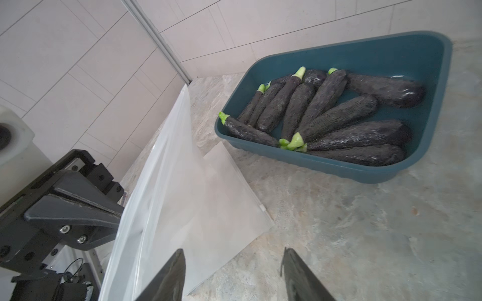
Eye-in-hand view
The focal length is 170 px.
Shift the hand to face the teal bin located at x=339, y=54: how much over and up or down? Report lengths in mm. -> In the wrist camera view, aligning the jaws with the teal bin located at x=339, y=54 takes a move of 210 millimetres right and 112 millimetres up.
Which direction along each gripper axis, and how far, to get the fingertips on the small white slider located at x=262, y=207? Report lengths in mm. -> In the end effector's own frame, reaching the small white slider located at x=262, y=207 takes a move of 53 millimetres right, 131 millimetres down and 186 millimetres forward.
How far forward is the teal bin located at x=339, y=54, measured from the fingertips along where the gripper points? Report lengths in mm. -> The axial distance from the jaws to the teal bin located at x=339, y=54 is 331 millimetres.
